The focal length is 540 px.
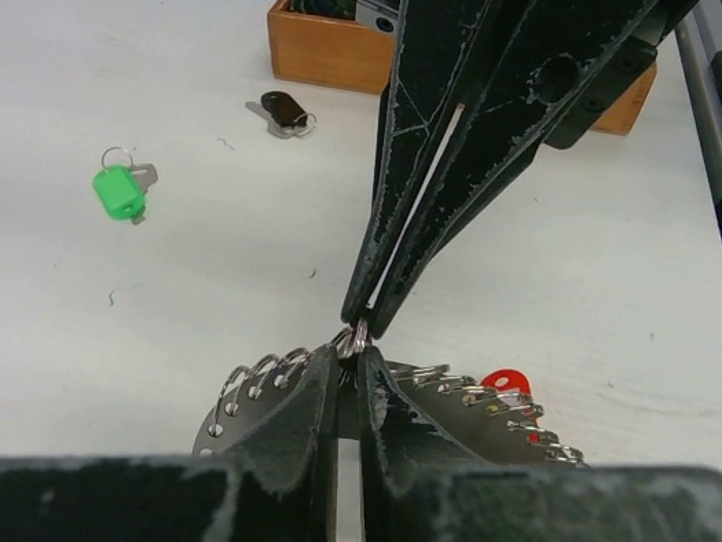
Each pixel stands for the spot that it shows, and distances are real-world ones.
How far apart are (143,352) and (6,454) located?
0.216 ft

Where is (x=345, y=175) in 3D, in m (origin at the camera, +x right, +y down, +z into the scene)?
(-0.010, -0.059, 0.335)

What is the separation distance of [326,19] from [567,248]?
22.0 centimetres

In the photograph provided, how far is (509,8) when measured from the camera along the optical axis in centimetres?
10.4

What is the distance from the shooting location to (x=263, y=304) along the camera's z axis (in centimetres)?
26.6

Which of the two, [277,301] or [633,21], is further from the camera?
[277,301]

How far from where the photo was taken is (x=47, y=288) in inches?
10.57

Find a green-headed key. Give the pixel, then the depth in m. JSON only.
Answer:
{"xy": [121, 191], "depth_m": 0.311}

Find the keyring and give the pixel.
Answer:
[510, 384]

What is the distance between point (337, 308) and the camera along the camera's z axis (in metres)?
0.266

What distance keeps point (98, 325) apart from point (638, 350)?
0.259m

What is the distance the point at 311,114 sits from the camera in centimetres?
37.8

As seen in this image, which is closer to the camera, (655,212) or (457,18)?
(457,18)

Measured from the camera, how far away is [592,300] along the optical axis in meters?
0.274

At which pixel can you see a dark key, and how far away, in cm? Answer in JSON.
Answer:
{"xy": [282, 113], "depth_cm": 36.9}

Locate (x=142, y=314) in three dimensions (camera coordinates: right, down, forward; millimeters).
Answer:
(-107, 21, 260)

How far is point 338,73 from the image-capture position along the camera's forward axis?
39.2 cm

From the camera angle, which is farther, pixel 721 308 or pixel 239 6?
pixel 239 6

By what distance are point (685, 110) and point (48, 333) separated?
1.438ft

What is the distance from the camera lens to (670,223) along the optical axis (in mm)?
315
